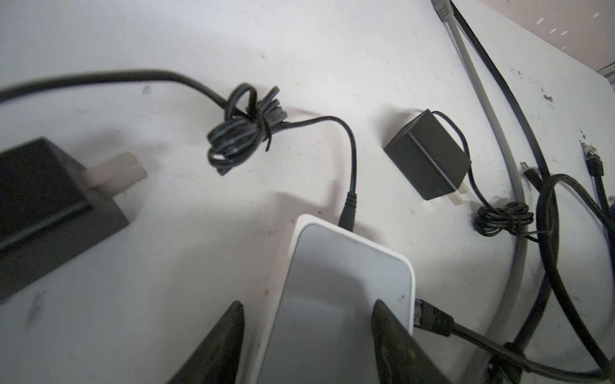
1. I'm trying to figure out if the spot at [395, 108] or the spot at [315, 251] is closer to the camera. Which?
spot at [315, 251]
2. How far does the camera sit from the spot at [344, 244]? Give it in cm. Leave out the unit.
10.0
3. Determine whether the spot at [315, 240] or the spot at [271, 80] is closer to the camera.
spot at [315, 240]
